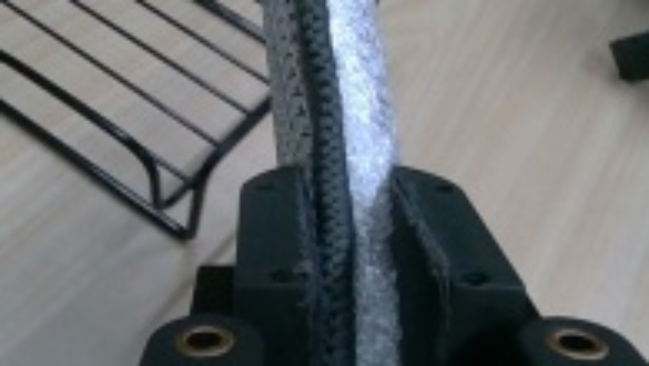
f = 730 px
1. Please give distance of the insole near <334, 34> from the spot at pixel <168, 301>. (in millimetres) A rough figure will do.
Approximately 135 mm.
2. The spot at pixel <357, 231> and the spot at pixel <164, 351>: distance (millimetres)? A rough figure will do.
Approximately 36 mm.
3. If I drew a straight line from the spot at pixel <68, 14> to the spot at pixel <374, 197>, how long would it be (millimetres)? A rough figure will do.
Approximately 236 mm.
